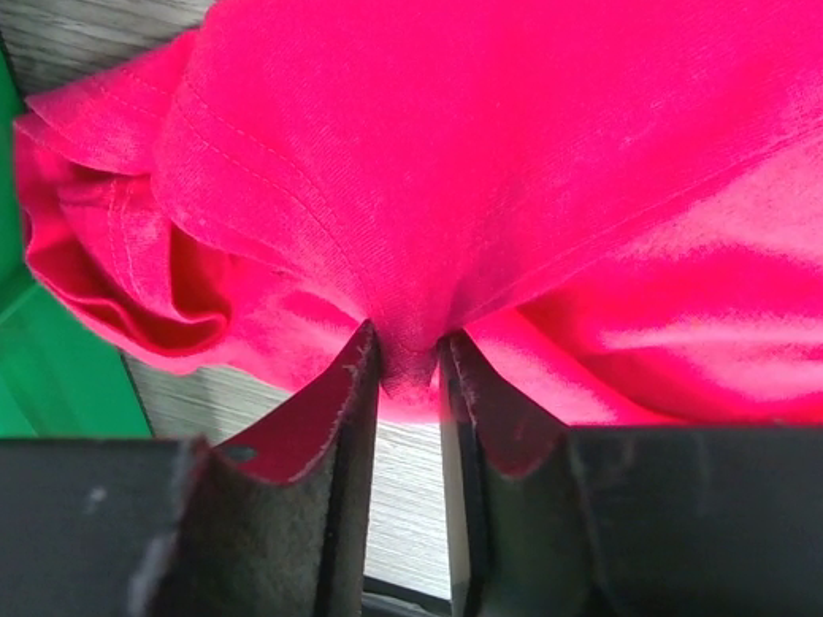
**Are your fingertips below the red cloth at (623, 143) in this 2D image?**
yes

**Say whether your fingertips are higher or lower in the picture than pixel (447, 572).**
higher

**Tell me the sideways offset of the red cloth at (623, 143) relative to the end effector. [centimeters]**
right: 4.2 cm

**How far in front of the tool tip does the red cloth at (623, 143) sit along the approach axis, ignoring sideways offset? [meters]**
0.013 m

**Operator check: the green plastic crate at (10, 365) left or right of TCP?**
left

